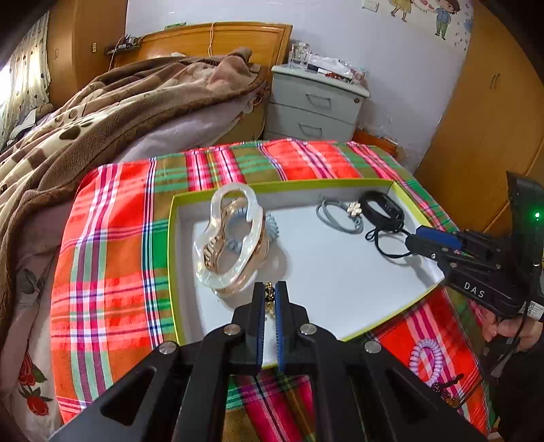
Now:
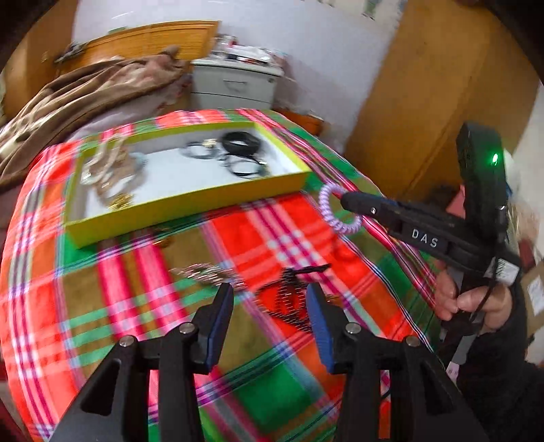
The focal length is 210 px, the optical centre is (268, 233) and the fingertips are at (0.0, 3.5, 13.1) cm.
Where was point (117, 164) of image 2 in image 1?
[255, 252]
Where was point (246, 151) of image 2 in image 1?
[393, 226]
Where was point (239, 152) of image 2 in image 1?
[386, 227]
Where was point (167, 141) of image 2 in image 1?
[299, 197]
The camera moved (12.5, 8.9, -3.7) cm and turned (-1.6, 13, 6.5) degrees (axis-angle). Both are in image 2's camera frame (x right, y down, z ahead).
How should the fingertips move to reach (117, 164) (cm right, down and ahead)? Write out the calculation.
In image 1: (255, 252)
Lens distortion: too large to triangulate
Depth ≈ 18.2 cm
Right of the camera ≈ -17.1 cm
Down from the camera ≈ -7.9 cm
Offset = (right, down, depth) - fingertips = (-17.1, -7.9, 18.2) - (0.0, 3.5, 13.1) = (-17.1, -11.4, 5.1) cm
Between the fingers? no
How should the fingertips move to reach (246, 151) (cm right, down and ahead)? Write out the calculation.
In image 1: (393, 226)
Lens distortion: too large to triangulate
Depth ≈ 28.2 cm
Right of the camera ≈ -3.2 cm
Down from the camera ≈ -11.7 cm
Offset = (right, down, depth) - fingertips = (-3.2, -11.7, 28.2) - (0.0, 3.5, 13.1) = (-3.2, -15.2, 15.1) cm
Between the fingers? no
